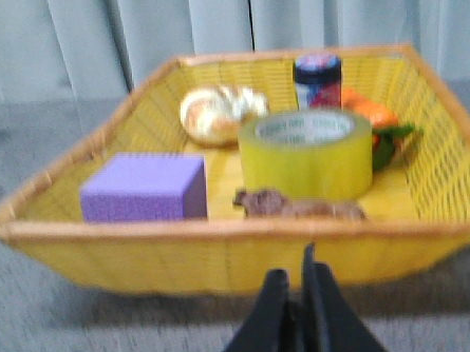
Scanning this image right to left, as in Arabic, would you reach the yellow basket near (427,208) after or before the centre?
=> before
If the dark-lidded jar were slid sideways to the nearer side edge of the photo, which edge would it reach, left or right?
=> right
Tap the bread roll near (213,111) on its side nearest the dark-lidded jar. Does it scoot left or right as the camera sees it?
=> left
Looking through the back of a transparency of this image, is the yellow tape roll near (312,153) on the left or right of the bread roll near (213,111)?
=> left
